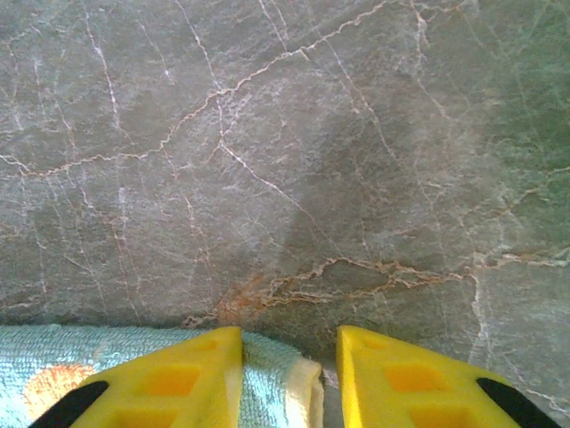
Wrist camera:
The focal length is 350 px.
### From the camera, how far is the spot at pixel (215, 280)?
Approximately 97 millimeters.

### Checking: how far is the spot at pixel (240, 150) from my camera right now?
Approximately 90 millimeters.

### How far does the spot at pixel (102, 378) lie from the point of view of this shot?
Approximately 66 millimeters.

